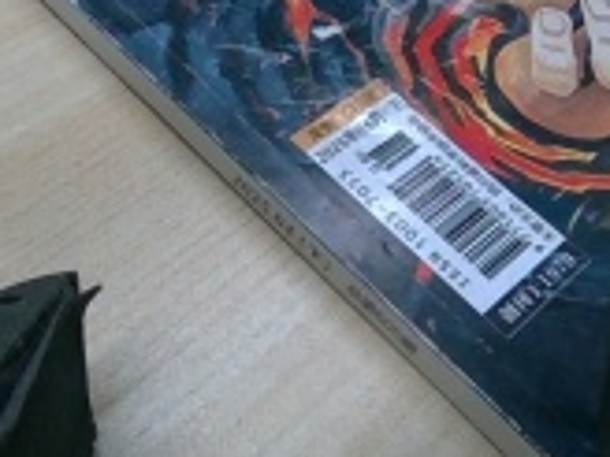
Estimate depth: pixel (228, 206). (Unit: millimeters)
126

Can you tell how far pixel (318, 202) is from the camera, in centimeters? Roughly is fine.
12

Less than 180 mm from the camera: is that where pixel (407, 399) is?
yes

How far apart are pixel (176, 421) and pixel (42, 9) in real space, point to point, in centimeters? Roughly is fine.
8

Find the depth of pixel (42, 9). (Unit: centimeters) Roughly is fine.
14

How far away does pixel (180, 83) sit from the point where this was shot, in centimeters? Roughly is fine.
13

